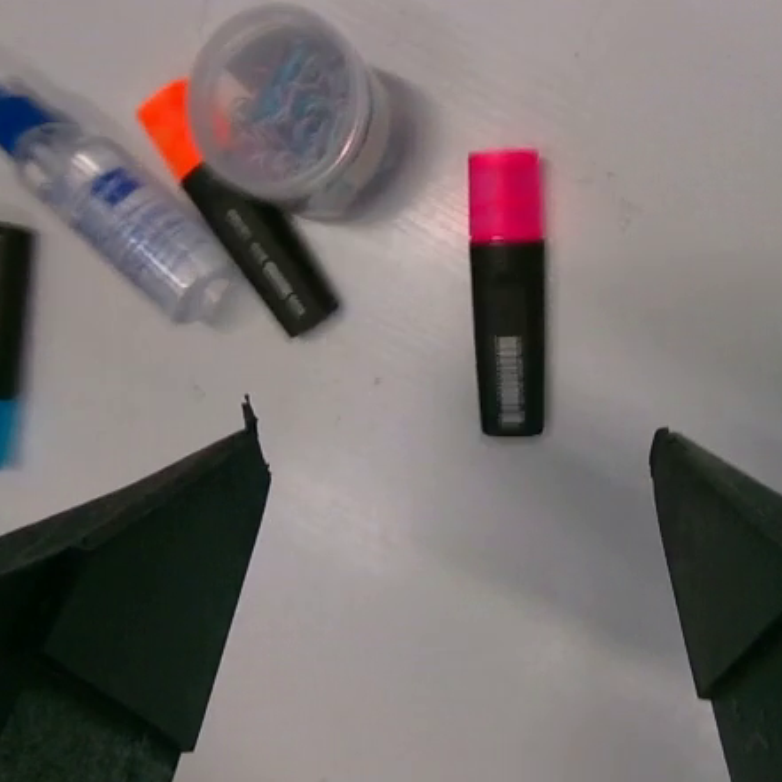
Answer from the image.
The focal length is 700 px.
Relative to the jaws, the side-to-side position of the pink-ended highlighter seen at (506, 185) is 0.5 inches to the right.
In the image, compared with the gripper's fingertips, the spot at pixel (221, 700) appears lower.
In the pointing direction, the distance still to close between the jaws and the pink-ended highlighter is 4.9 inches.
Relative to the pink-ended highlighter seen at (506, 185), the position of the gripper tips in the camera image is lower.
